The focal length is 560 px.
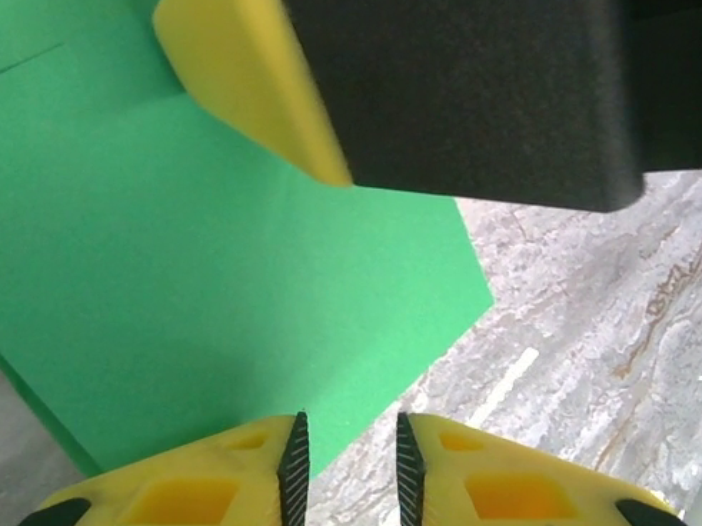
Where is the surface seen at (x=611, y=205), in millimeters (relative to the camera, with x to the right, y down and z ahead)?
(30, -7, 65)

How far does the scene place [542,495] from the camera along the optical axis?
69 millimetres

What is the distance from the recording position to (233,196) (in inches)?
3.99

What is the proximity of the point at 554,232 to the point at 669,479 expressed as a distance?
0.392ft

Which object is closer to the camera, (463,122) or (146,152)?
(463,122)

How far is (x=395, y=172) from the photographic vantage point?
0.068 metres

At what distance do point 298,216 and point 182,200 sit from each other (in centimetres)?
2.3

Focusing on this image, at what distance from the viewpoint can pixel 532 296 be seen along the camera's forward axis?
0.509ft

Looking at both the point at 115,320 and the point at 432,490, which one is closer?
the point at 432,490

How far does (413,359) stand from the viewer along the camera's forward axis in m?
0.131

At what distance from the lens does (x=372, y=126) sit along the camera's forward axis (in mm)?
65

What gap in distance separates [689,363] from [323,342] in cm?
16.8

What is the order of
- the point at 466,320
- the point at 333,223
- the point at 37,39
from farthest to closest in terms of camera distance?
the point at 466,320
the point at 333,223
the point at 37,39

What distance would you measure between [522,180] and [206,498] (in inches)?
2.15

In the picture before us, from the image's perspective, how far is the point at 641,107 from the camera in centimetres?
6.2

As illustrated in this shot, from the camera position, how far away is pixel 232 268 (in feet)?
0.336

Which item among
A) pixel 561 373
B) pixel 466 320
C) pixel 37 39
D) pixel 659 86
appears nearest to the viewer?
pixel 659 86

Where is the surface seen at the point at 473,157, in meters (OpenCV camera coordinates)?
(0.014, -0.012, 0.065)

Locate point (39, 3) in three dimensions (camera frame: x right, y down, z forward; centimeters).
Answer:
(-4.7, -3.9, 8.1)

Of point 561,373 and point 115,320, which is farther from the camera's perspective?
point 561,373

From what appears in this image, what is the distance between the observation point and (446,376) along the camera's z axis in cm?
13.8

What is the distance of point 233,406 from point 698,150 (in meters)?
0.084

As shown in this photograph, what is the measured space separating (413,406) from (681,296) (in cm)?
13.2
